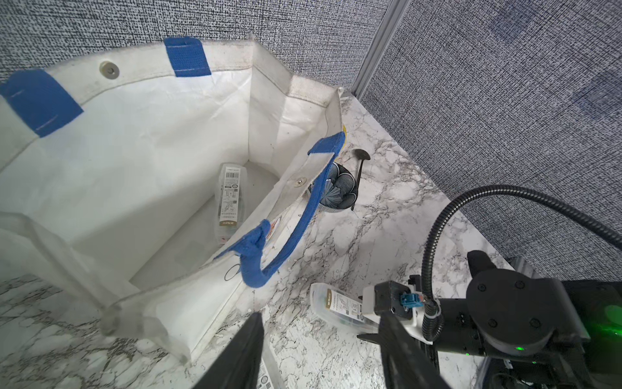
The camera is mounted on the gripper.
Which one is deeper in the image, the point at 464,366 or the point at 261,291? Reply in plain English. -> Probably the point at 464,366.
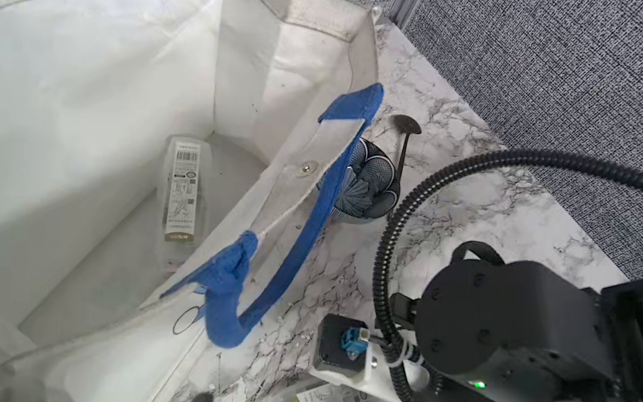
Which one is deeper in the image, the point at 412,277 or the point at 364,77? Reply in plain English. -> Probably the point at 412,277.
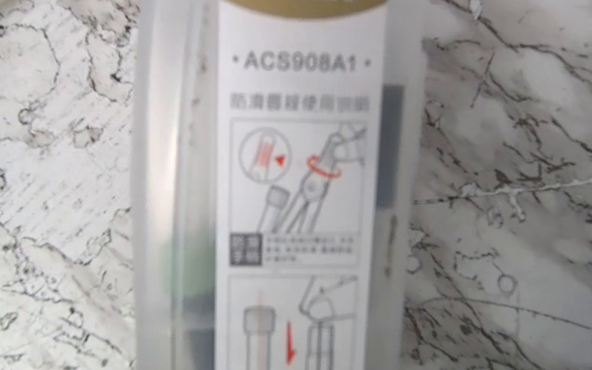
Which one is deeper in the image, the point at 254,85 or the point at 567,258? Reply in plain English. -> Probably the point at 567,258.
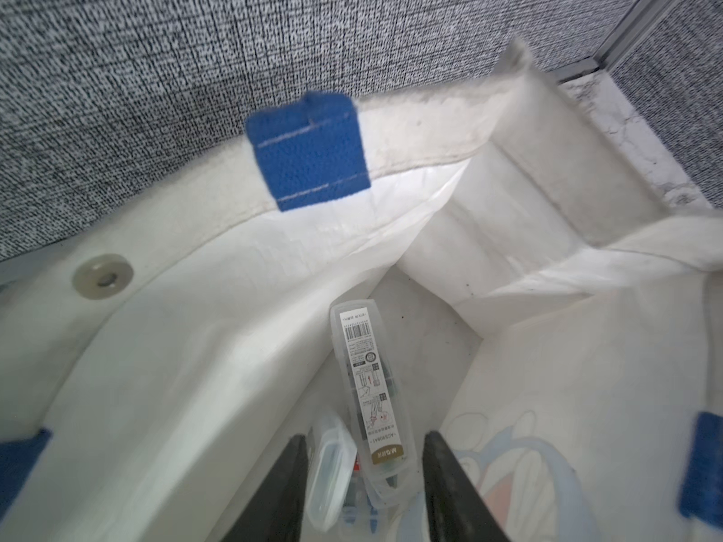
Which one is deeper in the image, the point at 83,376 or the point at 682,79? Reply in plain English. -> Probably the point at 682,79.
